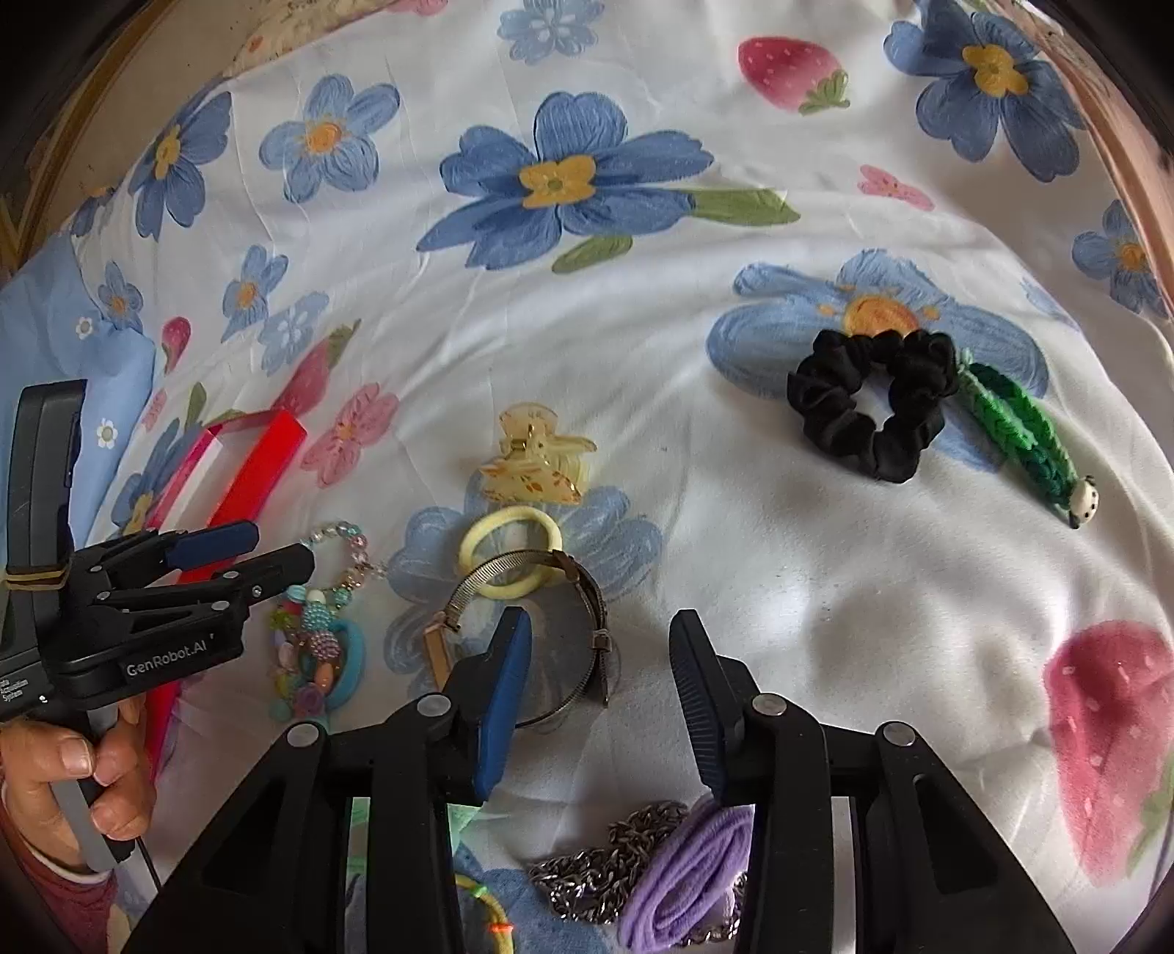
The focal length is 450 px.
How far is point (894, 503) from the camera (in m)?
0.128
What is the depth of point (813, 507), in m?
0.138
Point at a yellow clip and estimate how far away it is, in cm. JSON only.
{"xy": [540, 468], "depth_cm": 16.0}
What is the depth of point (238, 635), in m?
0.117
